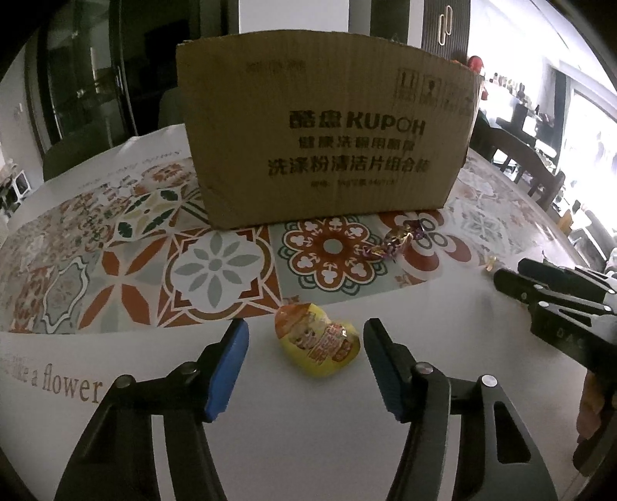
Prompt: Pixel (x=270, y=127) nearer to the lens than pixel (x=381, y=418)?
Options: No | Yes
Response: No

Prompt: Pixel (x=220, y=243) vs pixel (x=391, y=133): is the first one nearer the camera?
Options: Yes | No
Response: No

Prompt: How much is the distance from pixel (x=381, y=418) to pixel (x=391, y=133)?
Options: 725 mm | 1450 mm | 182 mm | 363 mm
Response: 182 mm

Prompt: How distant is pixel (x=127, y=351) from pixel (x=270, y=127)?
Options: 38 mm | 375 mm | 81 mm | 174 mm
Response: 174 mm

Prompt: Range to pixel (x=262, y=234)?
Options: 190 mm | 348 mm
Response: 190 mm

